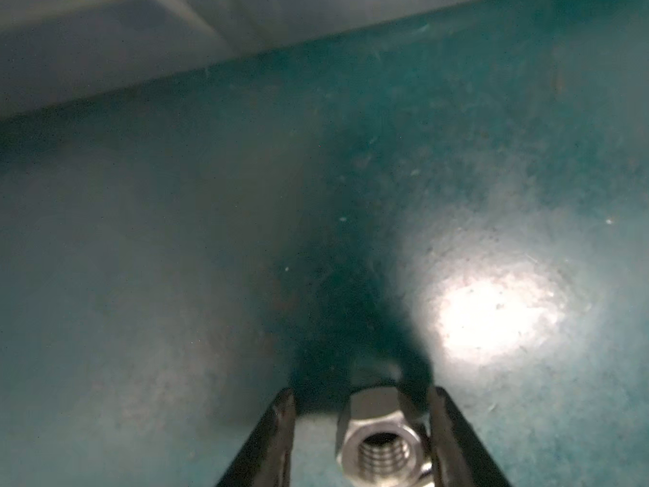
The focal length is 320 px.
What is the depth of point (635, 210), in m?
0.09
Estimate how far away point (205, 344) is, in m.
0.09
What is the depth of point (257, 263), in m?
0.09
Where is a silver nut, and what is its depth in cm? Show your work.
Location: (373, 426)
Edges: (336, 449), (422, 433)
Size in pixels = √((422 - 336)² + (449 - 433)²) = 87 px
True size ≈ 2.4 cm
Depth = focal length × true size / size in pixels = 320 × 2.4 / 87 = 8.8 cm
